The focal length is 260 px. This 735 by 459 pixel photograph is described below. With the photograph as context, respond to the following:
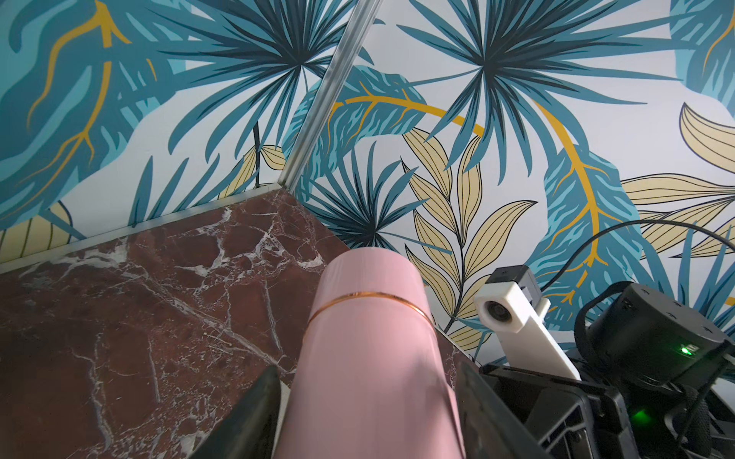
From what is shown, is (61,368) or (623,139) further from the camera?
(623,139)

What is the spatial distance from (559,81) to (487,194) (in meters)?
0.219

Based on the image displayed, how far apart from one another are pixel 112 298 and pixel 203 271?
0.102m

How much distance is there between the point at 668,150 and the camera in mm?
440

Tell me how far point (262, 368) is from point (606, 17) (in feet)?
2.375

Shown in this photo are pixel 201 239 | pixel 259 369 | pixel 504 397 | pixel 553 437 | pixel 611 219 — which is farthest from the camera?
pixel 611 219

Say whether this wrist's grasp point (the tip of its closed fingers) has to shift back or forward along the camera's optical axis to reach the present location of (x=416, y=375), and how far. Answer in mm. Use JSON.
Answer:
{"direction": "back", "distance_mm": 20}

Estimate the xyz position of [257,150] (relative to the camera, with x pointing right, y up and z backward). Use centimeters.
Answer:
(-23.2, 15.6, -54.9)

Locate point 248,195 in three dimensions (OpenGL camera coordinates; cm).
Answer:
(-26.6, 7.0, -57.8)

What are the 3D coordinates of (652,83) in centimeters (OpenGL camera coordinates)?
(46.6, 22.3, -41.9)

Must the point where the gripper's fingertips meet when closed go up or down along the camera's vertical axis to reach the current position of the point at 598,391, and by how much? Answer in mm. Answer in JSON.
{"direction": "down", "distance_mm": 55}

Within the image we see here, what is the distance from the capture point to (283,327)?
39.9cm

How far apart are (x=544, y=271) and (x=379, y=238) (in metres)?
0.383

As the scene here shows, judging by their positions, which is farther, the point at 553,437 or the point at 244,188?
the point at 244,188

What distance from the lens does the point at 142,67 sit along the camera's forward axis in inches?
11.25

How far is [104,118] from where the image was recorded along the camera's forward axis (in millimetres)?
285

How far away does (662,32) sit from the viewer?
15.67 inches

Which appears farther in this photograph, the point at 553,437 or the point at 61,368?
the point at 61,368

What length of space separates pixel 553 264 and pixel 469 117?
0.348m

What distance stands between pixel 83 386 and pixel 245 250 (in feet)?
0.799

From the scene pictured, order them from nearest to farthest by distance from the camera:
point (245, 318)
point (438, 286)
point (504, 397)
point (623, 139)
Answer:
1. point (504, 397)
2. point (245, 318)
3. point (623, 139)
4. point (438, 286)

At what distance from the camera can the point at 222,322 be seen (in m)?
0.353

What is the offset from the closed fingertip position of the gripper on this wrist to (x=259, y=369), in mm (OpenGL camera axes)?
(-142, -123, -244)

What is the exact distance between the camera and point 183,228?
0.417 m

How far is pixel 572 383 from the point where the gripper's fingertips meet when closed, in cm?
18.5

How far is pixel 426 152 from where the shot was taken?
0.575 metres

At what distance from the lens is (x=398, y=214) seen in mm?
644
